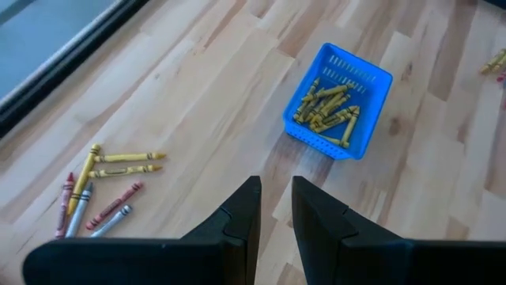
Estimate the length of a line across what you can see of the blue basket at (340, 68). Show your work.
Real size ≈ 15.0 cm
Edge pixels: (316, 148), (361, 59)
Size in pixels = sqrt((361 - 316)^2 + (148 - 59)^2) = 100 px
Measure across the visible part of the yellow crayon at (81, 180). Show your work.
Real size ≈ 9.3 cm
Edge pixels: (68, 214), (97, 144)
Size in pixels = sqrt((97 - 68)^2 + (214 - 144)^2) = 76 px
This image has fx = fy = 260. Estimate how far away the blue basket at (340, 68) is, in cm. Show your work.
Distance = focal length * real size / size in pixels = 260 * 15.0 / 100 = 39.0 cm
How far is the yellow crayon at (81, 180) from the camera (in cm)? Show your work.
Distance = focal length * real size / size in pixels = 260 * 9.3 / 76 = 31.8 cm
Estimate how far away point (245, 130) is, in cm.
38.3
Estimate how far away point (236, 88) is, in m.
0.407
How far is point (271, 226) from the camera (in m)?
0.338
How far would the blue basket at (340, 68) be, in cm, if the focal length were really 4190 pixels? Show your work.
Distance = focal length * real size / size in pixels = 4190 * 15.0 / 100 = 628.5 cm
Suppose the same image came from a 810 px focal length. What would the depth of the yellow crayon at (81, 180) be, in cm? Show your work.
Distance = focal length * real size / size in pixels = 810 * 9.3 / 76 = 99.1 cm
